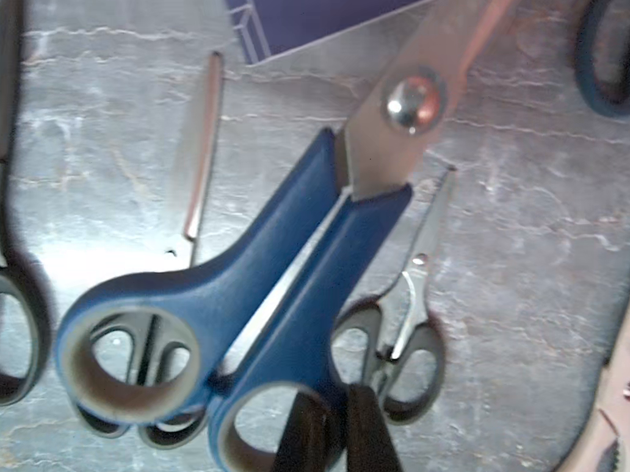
Prompt: Based on this photo, what's the distance between the surface at (101, 154) and the surface at (377, 429) in cm?
Response: 15.4 centimeters

Prompt: Need the closer of the surface at (463, 436) and the surface at (377, 429) to the camera.
Response: The surface at (377, 429)

Prompt: Need depth of the surface at (101, 154) from the camera. Answer in cm.
Response: 17.6 centimeters

Prompt: I'd like to know the distance between the surface at (376, 377) and the surface at (188, 139). Answer in cm.
Response: 13.5 centimeters

Prompt: Is distance camera to the surface at (151, 372) smaller than 40 centimeters? (Y/N)
Response: Y

Prompt: What distance separates the surface at (463, 436) from the surface at (151, 372) in cm?
Response: 15.6 centimeters

